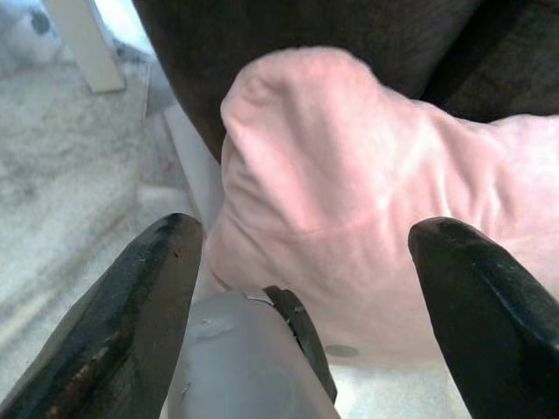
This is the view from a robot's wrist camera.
Checking: how far is the point at column 223, row 262 from my camera right now?
Answer: By my estimate, the point at column 223, row 262 is 0.286m from the camera.
ok so the point at column 63, row 112 and the point at column 241, row 64, which one is further away from the camera in this shot
Answer: Looking at the point at column 63, row 112 and the point at column 241, row 64, the one further back is the point at column 63, row 112.
distance camera the point at column 403, row 72
Answer: Measured from the camera, the point at column 403, row 72 is 0.250m away.
